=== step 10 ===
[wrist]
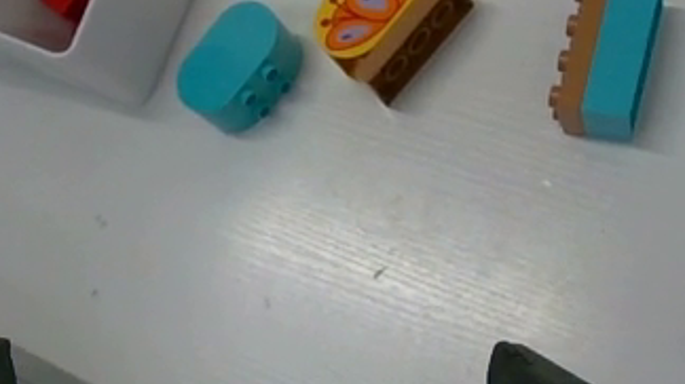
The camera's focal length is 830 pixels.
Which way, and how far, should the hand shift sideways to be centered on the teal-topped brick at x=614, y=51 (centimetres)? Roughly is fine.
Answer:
14 cm right
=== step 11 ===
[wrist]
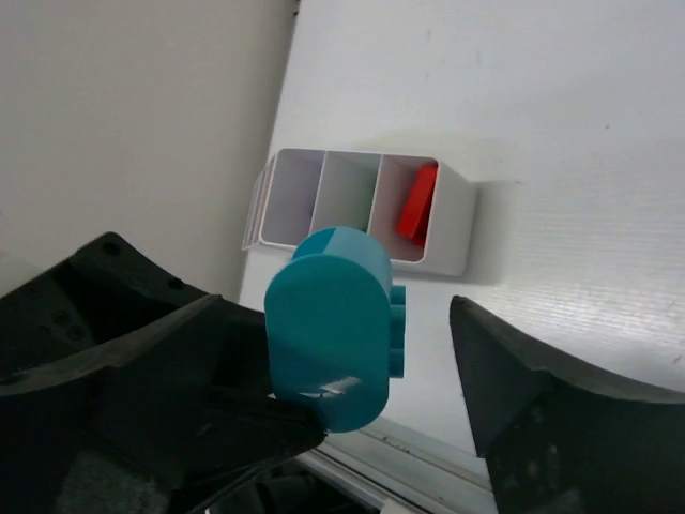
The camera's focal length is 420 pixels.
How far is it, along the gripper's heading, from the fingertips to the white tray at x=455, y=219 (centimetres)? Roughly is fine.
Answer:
18 cm
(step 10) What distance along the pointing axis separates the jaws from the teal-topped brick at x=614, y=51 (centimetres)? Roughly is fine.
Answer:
20 cm
